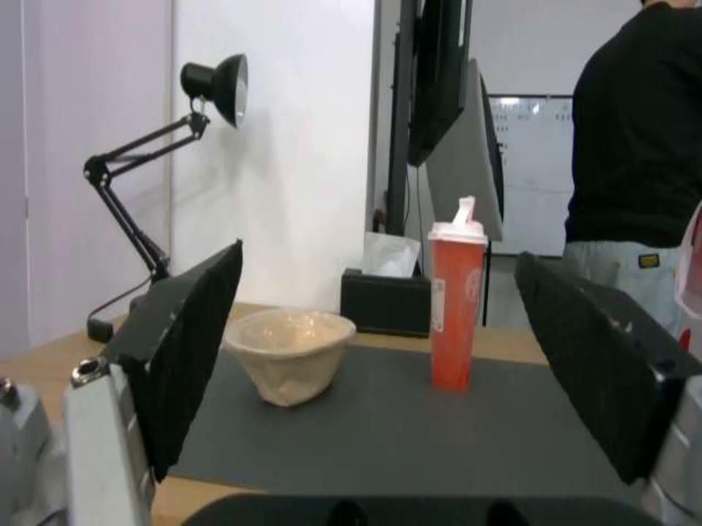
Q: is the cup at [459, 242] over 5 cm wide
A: yes
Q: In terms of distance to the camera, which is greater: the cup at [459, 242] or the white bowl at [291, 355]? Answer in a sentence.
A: Depth comparison of the cup at [459, 242] and the white bowl at [291, 355]: the farther is the cup.
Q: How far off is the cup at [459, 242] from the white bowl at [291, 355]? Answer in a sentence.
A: distance from the white bowl at [291, 355] to the cup at [459, 242] is roughly 10.1 in
